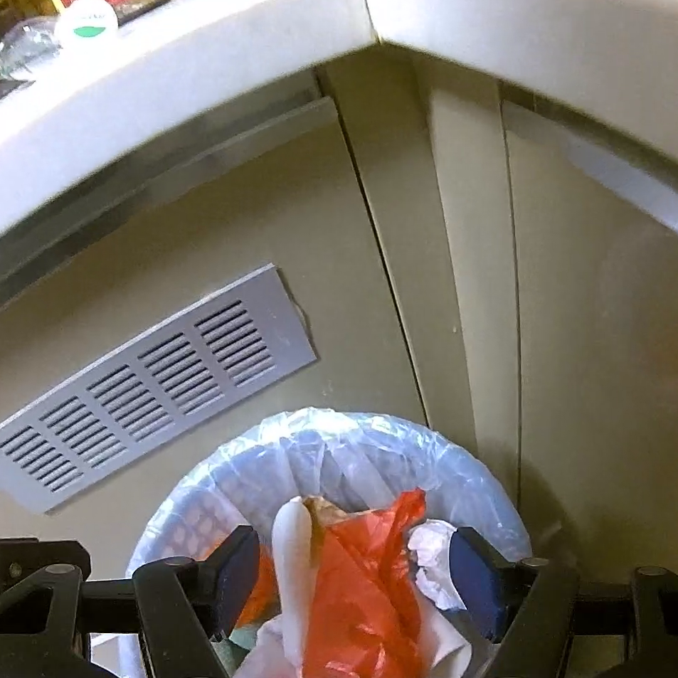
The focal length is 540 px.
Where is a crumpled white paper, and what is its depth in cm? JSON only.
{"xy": [431, 559], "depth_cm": 28.9}
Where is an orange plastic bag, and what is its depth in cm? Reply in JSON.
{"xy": [363, 595], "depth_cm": 27.7}
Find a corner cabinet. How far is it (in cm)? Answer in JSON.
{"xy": [676, 417], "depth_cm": 17.5}
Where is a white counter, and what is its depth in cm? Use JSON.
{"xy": [605, 25], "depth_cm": 8.7}
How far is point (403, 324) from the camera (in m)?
0.35
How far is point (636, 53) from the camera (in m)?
0.09
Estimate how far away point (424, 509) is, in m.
0.32
